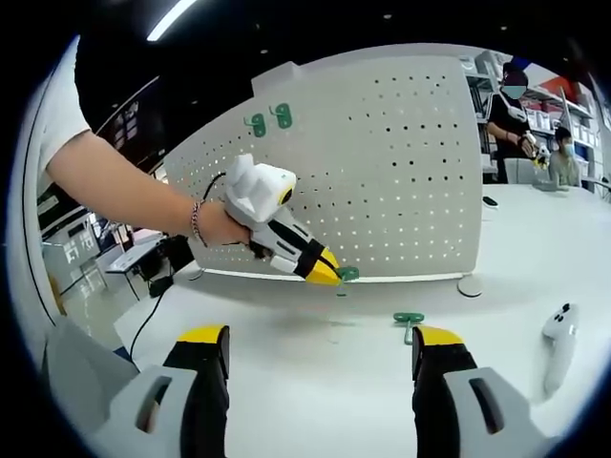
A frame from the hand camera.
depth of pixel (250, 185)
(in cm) 20.4
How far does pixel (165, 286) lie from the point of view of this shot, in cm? 48.3
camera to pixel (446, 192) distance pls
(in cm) 25.2
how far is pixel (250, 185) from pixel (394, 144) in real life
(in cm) 20.4
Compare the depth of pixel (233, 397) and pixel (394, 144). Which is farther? pixel (394, 144)
